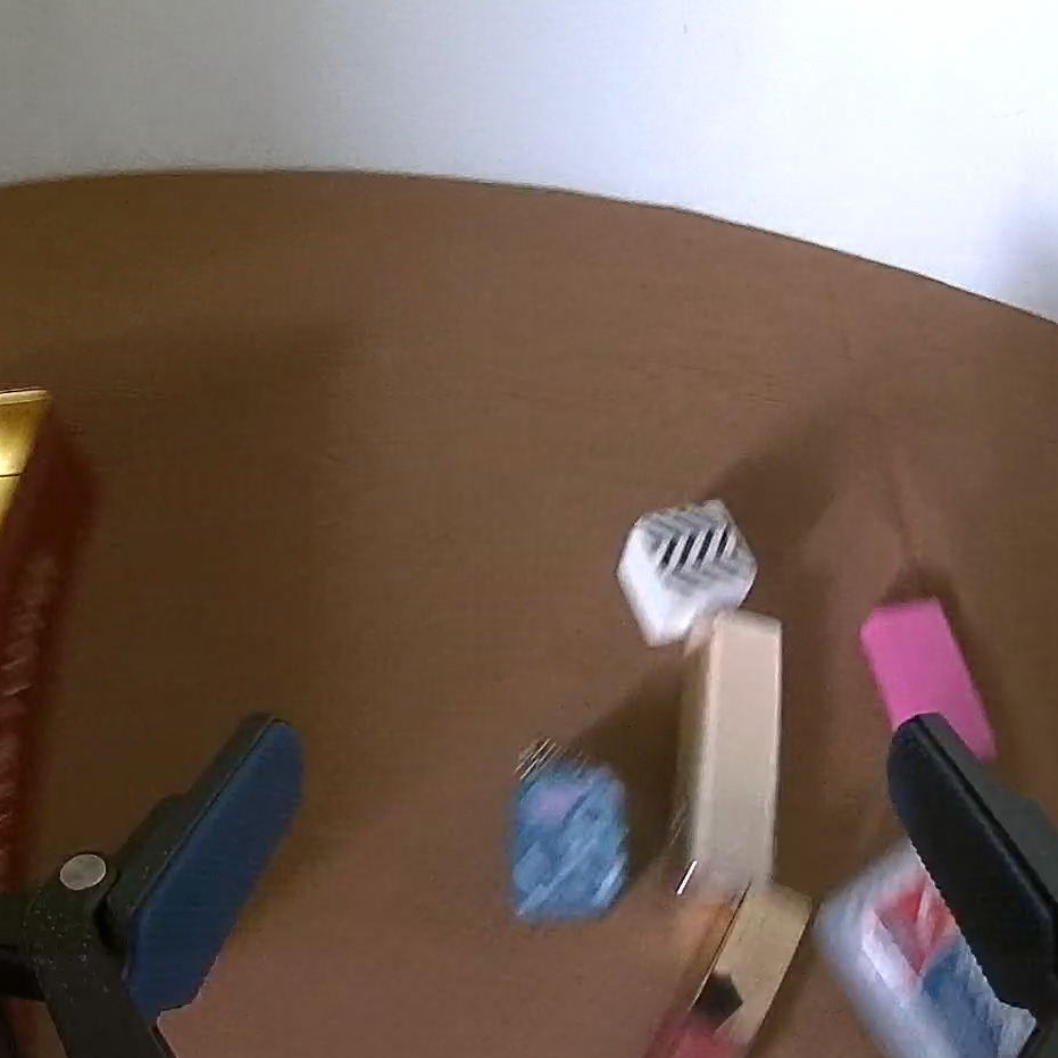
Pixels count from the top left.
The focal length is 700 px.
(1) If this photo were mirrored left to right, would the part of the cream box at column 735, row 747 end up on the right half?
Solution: no
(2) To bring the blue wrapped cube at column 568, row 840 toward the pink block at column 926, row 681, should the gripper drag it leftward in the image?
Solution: no
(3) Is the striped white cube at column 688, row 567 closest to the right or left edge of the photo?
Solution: right
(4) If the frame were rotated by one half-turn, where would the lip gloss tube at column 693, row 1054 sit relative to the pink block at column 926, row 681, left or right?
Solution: right
